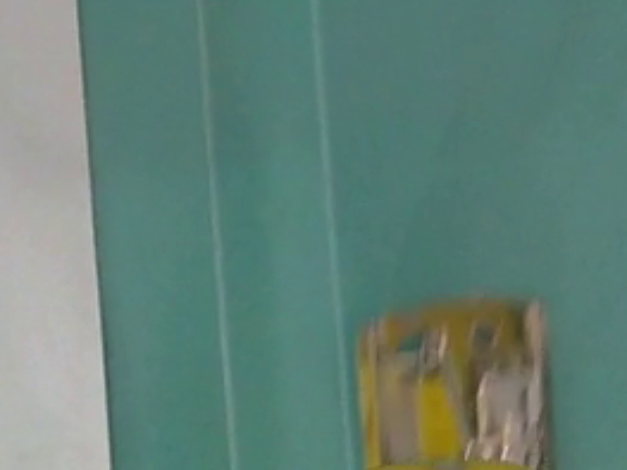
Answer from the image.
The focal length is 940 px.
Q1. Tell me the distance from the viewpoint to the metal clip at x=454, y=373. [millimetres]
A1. 167 millimetres.

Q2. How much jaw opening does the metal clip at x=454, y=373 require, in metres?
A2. 0.033 metres.

